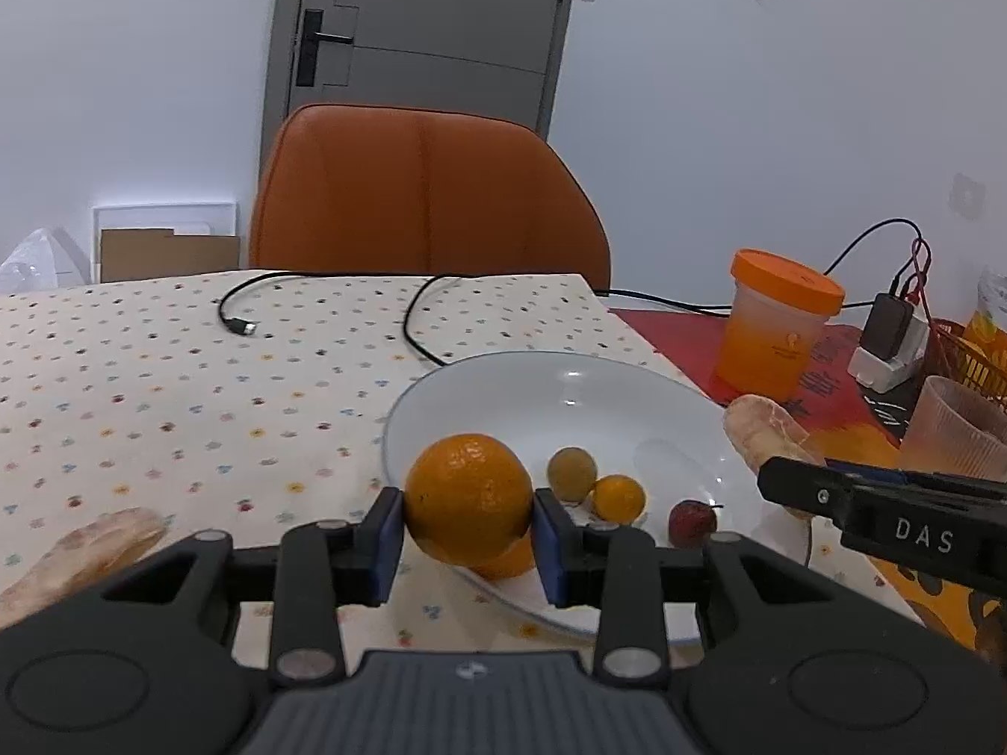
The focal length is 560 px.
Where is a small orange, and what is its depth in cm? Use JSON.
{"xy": [469, 492], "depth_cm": 13.6}
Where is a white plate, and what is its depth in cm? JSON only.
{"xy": [648, 429], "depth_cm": 31.0}
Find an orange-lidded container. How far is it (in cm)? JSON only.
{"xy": [784, 300], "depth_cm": 36.6}
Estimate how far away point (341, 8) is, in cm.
130.0
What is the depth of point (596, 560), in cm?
10.1
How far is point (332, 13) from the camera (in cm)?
129.7
